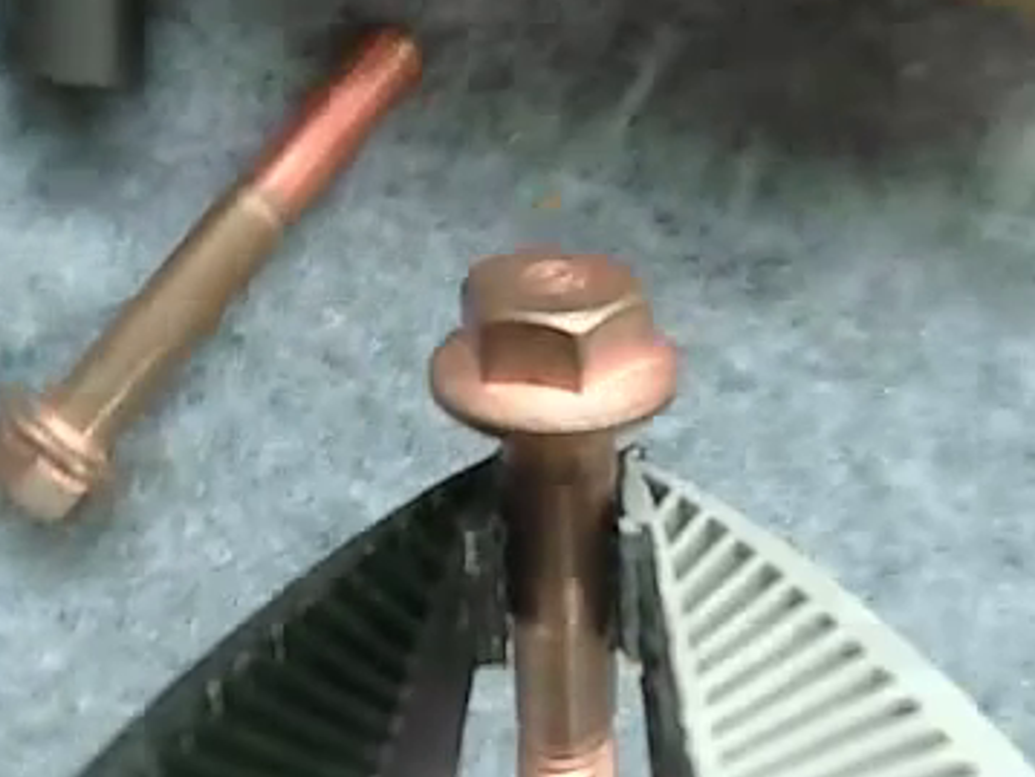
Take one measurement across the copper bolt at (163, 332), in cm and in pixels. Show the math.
Real size ≈ 6.5 cm
Opposite edges: (1, 491), (375, 126)
Size in the image = √((375 - 1)² + (491 - 126)²) = 523 px
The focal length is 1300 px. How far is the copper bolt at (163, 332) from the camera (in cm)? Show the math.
Depth = focal length · real size / size in the image = 1300 · 6.5 / 523 = 16.2 cm
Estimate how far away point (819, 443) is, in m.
0.203
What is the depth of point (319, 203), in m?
0.178
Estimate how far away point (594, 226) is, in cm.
18.9
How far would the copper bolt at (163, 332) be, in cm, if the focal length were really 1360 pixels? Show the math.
Depth = focal length · real size / size in the image = 1360 · 6.5 / 523 = 16.9 cm
